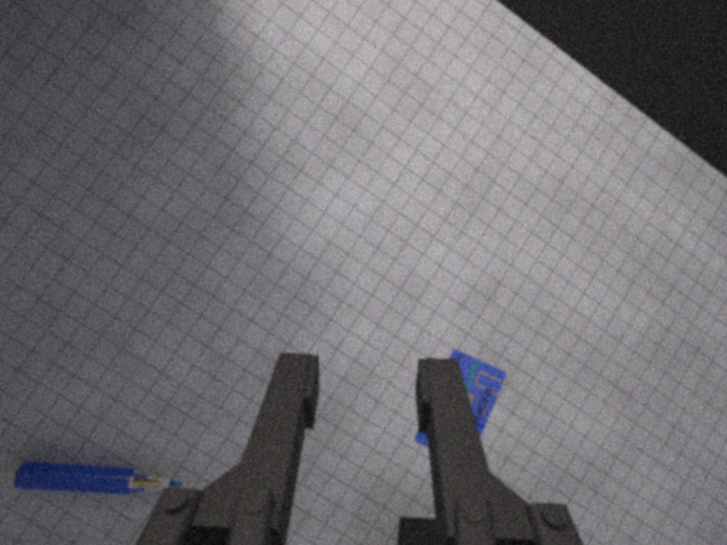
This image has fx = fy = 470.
**Question:** I need to know: is the spot at pixel (577, 77) over 0.9 meters from the camera? Return a boolean.
**Answer:** false

**Question:** If I'm looking through this camera, how far away is the spot at pixel (10, 516) in m? Round it.
**Answer:** roughly 0.35 meters

**Question:** I want to know how far the spot at pixel (142, 314) is from the spot at pixel (577, 77). [m] Round it.
**Answer:** roughly 0.43 meters

**Question:** What's the distance from my viewpoint to the marker at pixel (77, 478) in m? Round it.
**Answer:** roughly 0.34 meters

**Question:** Estimate how far the marker at pixel (77, 478) lies from the spot at pixel (31, 236) in the physical scene. [m] Round it.
**Answer:** roughly 0.19 meters

